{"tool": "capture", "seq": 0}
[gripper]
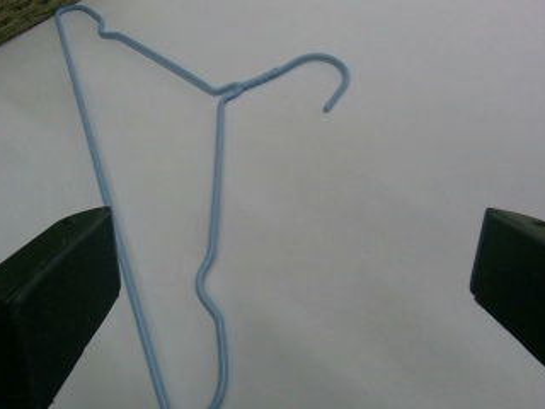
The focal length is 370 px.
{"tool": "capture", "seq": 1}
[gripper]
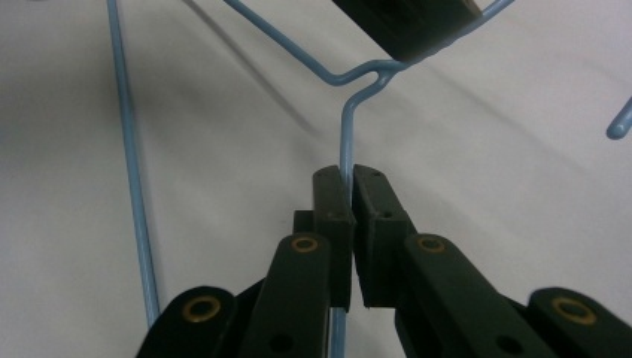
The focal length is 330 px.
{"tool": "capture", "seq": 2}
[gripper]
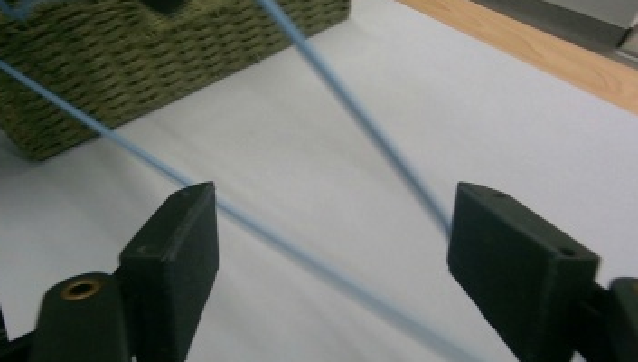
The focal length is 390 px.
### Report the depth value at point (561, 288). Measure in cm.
7 centimeters from the camera.

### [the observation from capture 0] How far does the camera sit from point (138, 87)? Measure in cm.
Point (138, 87) sits about 30 centimeters away.

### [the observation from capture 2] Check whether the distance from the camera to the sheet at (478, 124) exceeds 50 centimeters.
No

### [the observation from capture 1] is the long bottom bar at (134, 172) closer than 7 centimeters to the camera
No

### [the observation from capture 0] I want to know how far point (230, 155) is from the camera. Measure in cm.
Somewhere near 26 centimeters.

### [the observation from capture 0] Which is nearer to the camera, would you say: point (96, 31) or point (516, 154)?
Point (516, 154) is in front.

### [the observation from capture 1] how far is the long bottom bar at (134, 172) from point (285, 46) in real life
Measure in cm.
About 10 centimeters apart.

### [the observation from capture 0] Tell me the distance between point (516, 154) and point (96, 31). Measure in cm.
Roughly 36 centimeters.

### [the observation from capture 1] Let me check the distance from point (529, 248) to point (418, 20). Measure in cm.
Roughly 11 centimeters.

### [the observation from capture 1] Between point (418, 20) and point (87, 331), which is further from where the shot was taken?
Point (87, 331), I'd say.

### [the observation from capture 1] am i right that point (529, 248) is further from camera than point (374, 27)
Yes

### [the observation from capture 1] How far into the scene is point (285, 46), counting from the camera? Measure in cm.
Approximately 17 centimeters.

